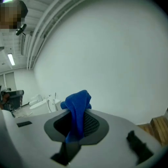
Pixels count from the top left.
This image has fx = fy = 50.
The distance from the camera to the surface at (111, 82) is 63.7 centimeters.
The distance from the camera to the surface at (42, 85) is 186.0 centimeters.
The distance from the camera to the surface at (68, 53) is 85.4 centimeters.
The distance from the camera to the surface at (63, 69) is 101.0 centimeters.
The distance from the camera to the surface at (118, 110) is 64.6 centimeters.
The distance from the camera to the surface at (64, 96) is 120.7 centimeters.
